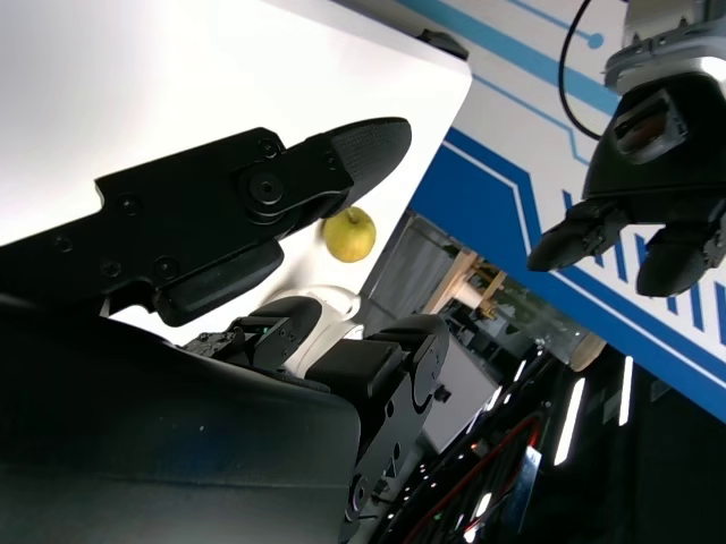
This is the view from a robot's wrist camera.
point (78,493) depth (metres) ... 0.06
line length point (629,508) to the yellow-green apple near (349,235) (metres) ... 3.39
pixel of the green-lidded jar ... Not visible
